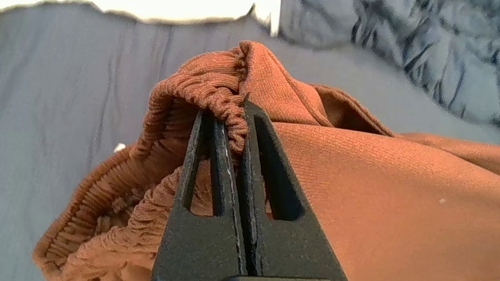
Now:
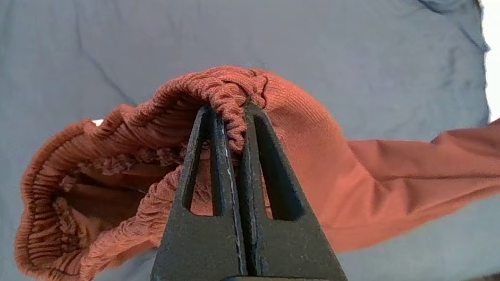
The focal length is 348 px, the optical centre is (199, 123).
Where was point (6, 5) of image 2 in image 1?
[19, 59]
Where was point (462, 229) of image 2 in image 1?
out of view
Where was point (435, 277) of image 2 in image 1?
out of view
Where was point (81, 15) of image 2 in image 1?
[113, 93]
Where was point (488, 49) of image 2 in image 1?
out of view
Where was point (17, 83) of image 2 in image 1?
out of view
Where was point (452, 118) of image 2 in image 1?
out of view
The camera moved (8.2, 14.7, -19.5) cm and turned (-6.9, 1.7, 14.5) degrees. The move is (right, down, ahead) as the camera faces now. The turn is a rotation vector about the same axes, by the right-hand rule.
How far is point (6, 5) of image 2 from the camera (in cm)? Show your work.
Match in image 1: (19, 59)
Lens distortion: small
Without the rotation = (19, 59) rotated by (6.9, -1.7, -14.5) degrees = (-15, 65)
Disparity in y = 65 - 5 = 60 px
Pixels from centre = 65 - 123 = -58 px
Depth = (focal length × move down - pixels from centre × move ahead) / disparity = (348 × 14.7 - (-58) × (-19.5)) / 60 = (5115.6 - 1131) / 60 = 3984.6 / 60 = 66.4 cm
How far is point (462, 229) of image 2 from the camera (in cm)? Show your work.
Match in image 1: out of view, so can't triangulate
Depth ≈ 81.5 cm
